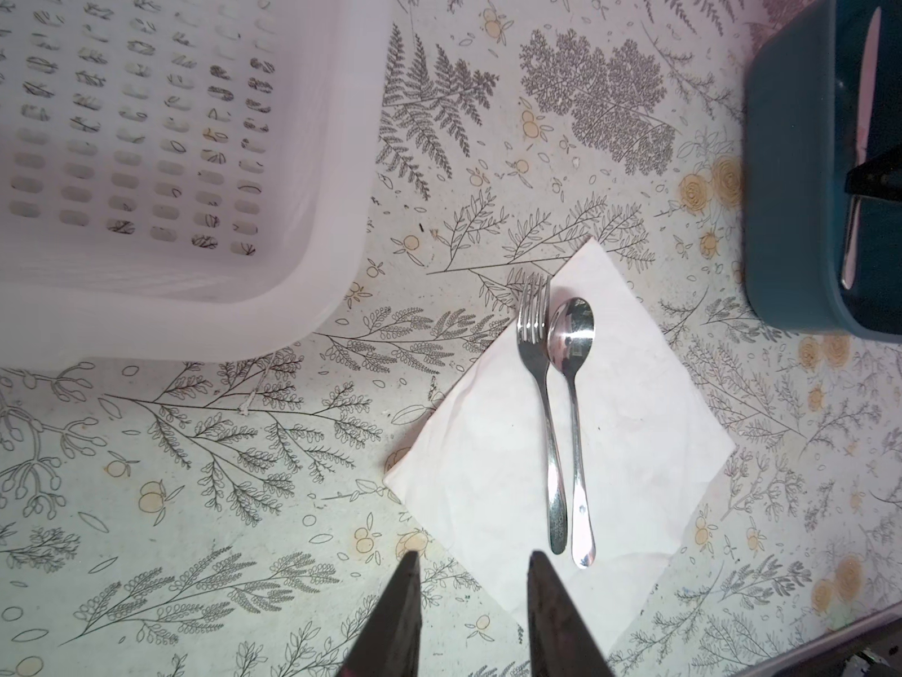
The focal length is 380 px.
Q: Where does the fork at x=535, y=290 sit laterally compared with the fingertips? Use a full sentence.
A: Centering the tool tip on the fork at x=535, y=290 calls for a sideways translation of 41 mm right.
Q: Robot, how far are your fingertips from the dark blue bin at x=896, y=306? Use a full sentence.
A: The dark blue bin at x=896, y=306 sits 433 mm from the gripper's fingertips.
Q: Checking alignment with the spoon at x=573, y=320: does the arm go left or right? Use a full sentence.
A: The spoon at x=573, y=320 lies to the gripper's right.
Q: Measured only along the gripper's pointing direction, how far away from the fingertips is the white paper napkin at x=467, y=480? Use a full sentence.
A: Looking down the gripper's axis, the fingertips are behind the white paper napkin at x=467, y=480 by 105 mm.
Q: After going 97 mm forward, am I still short of the spoon at x=573, y=320?
A: yes
Q: Which direction along the image's vertical axis must the gripper shift to point at the fork at x=535, y=290? Use a full sentence.
A: To line up on the fork at x=535, y=290, the camera view shows the gripper should go up.
